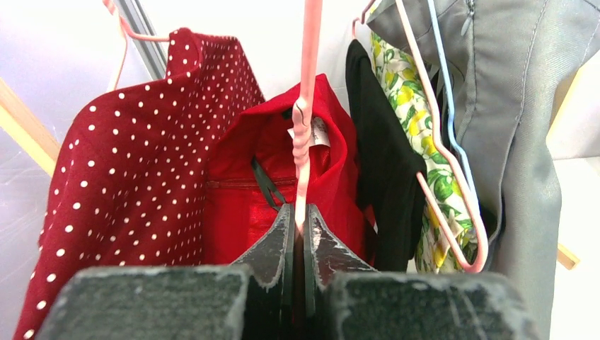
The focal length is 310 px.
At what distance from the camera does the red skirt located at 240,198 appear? About 0.262 m.
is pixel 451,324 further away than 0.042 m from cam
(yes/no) No.
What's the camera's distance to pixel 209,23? About 0.511 m.
